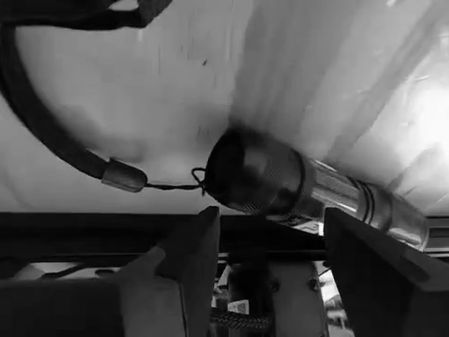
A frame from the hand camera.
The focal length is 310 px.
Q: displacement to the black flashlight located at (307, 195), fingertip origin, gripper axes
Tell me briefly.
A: Looks like 0.9 cm right, 1.1 cm up and 0.2 cm back.
